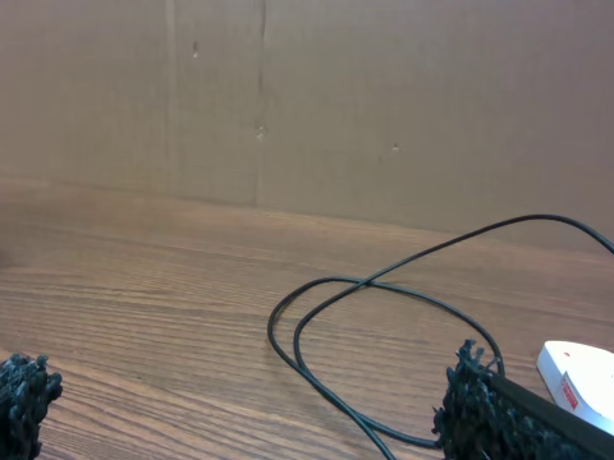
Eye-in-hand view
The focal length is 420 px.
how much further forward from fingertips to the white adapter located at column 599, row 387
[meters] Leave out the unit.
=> 0.153
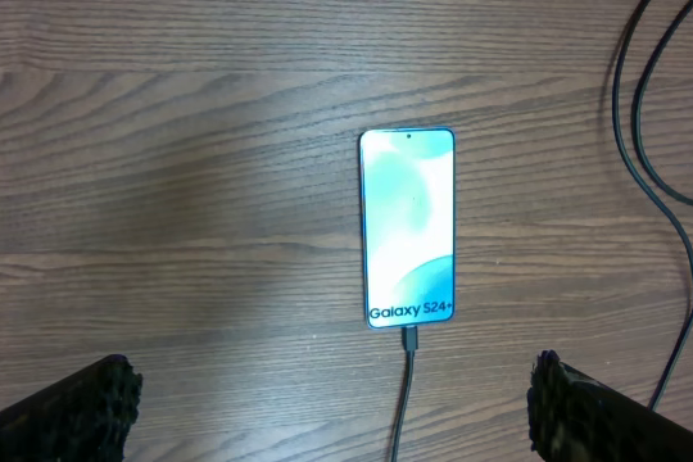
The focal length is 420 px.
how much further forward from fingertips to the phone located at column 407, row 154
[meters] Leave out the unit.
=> 0.242
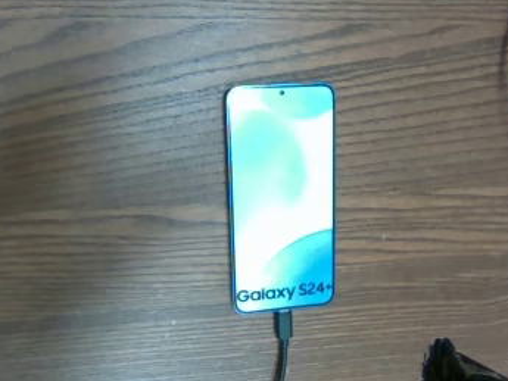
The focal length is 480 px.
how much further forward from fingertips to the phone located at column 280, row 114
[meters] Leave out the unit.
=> 0.242
